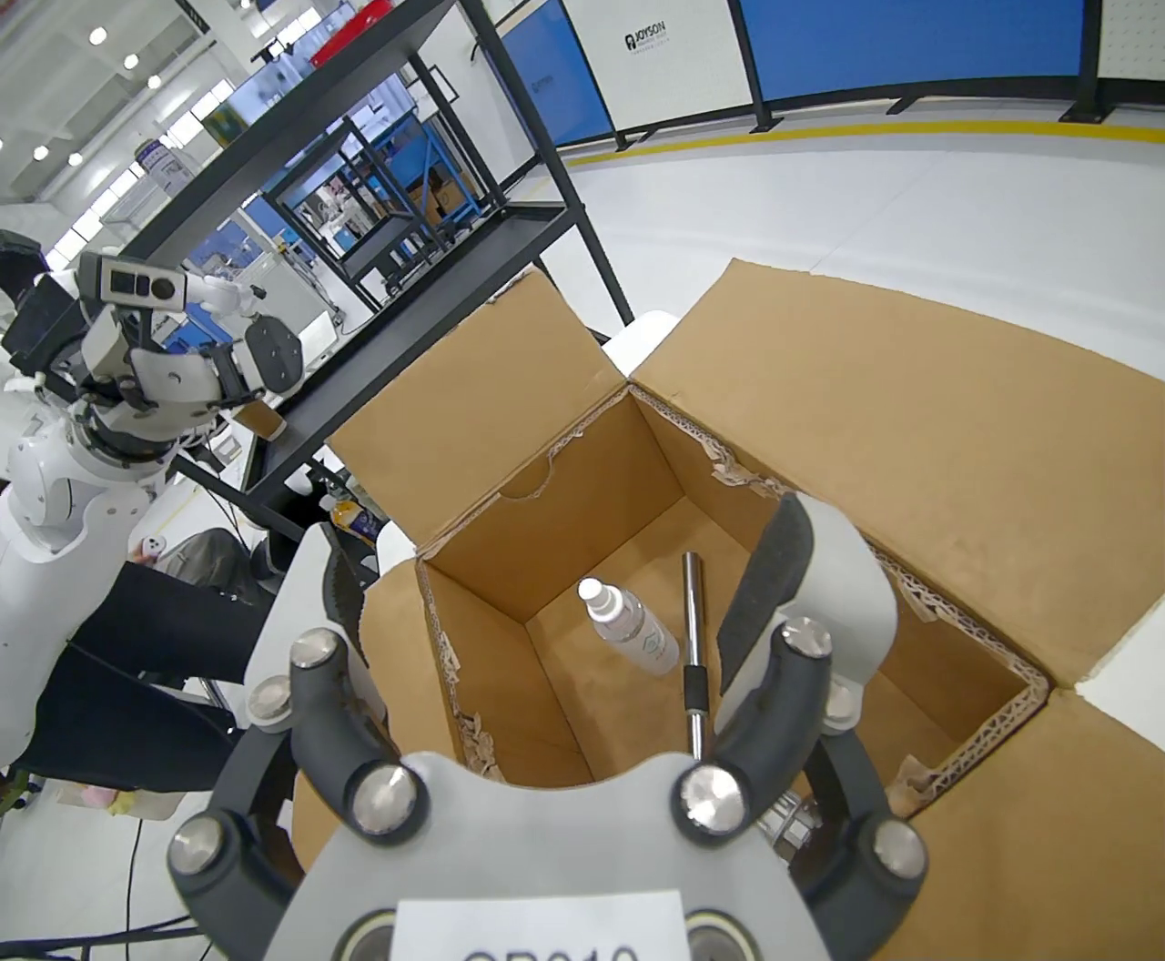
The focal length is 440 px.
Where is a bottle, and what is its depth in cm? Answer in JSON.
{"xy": [629, 622], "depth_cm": 29.8}
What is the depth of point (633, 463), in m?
0.402
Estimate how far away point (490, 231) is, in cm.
89.6
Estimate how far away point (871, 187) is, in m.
1.589
